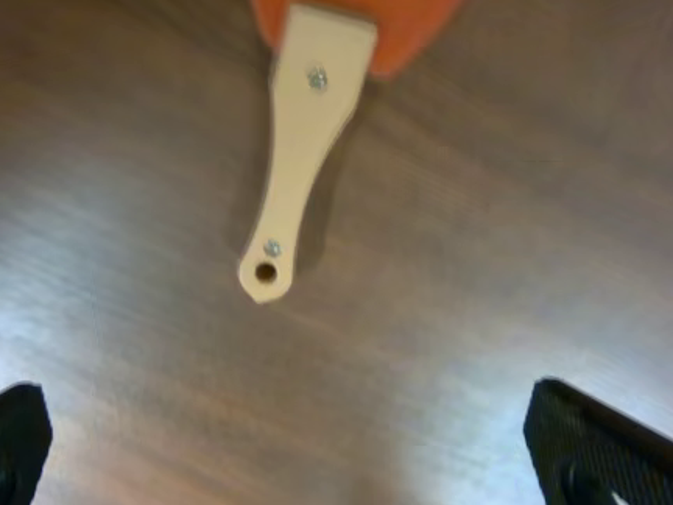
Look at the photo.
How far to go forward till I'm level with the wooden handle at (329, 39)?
13.4 centimeters.
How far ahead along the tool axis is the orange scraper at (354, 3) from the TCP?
14.3 centimeters.
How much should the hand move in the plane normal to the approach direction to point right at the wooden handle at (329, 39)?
Right: 1.5 centimeters / up: 5.2 centimeters.
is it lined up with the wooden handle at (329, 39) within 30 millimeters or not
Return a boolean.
False
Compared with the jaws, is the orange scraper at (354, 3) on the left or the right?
Right.
